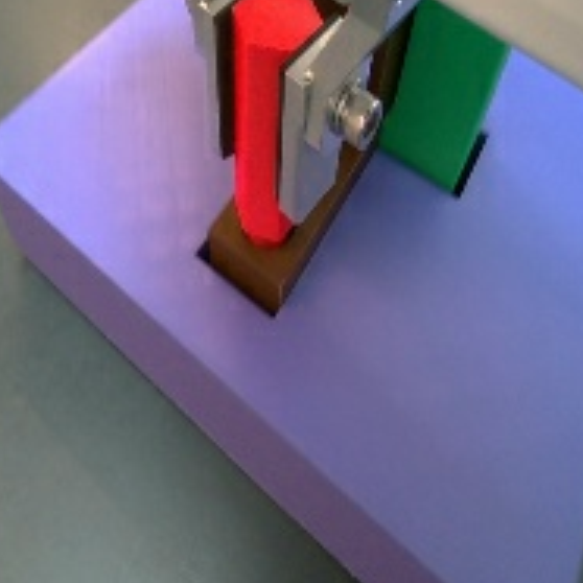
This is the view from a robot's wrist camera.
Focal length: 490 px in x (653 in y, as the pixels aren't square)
Prompt: In this picture, how far from the camera is the point at (145, 456)? Give it in cm. No need to be exact. Return JSON.
Response: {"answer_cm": 19}

Prompt: Where along the depth axis is the point at (371, 277), counting from the camera? Give it in cm. No need to be exact. Return JSON.
Response: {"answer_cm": 17}

Prompt: How far apart, point to point, are the point at (553, 180) and the point at (371, 277)? Give it in cm. No need to be exact. Return JSON.
Response: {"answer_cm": 8}

Prompt: Which object has the greater depth, the point at (227, 302) or the point at (553, 180)? Return JSON.
Response: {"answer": "point at (553, 180)"}

Prompt: What depth does the camera see the point at (126, 293) at? Give it in cm. No need to be exact. Return JSON.
Response: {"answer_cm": 16}

